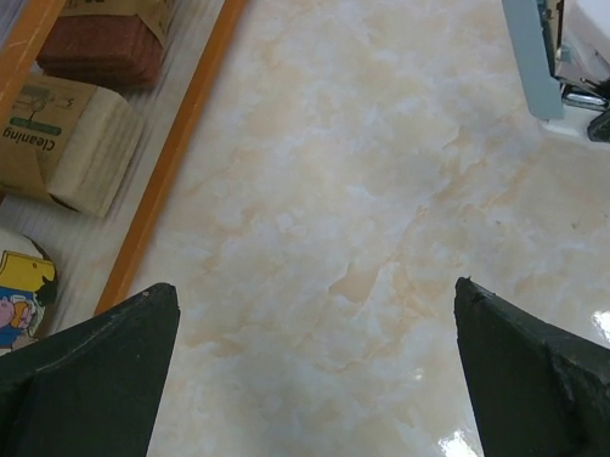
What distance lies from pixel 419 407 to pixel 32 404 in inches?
11.84

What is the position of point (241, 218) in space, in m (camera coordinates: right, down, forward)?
(-0.055, -0.009, 0.410)

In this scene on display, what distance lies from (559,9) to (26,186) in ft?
1.278

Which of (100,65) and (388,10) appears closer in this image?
(100,65)

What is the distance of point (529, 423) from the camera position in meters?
0.093

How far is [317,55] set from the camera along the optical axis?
0.449m

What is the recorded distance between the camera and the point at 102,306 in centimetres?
38.3

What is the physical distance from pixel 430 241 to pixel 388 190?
55mm

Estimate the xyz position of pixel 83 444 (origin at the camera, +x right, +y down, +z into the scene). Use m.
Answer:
(-0.043, 0.042, 0.091)

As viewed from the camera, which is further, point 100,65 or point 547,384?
point 100,65

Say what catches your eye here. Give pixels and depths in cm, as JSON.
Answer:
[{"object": "stocked wooden rack", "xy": [175, 141], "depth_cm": 41.9}]

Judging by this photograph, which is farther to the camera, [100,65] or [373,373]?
[100,65]

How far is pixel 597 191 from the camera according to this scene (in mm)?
354

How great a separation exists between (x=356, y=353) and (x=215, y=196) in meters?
0.183

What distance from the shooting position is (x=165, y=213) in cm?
42.7

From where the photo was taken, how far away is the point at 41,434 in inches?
3.07

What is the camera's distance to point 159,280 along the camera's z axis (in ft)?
1.331

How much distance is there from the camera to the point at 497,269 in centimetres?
35.1
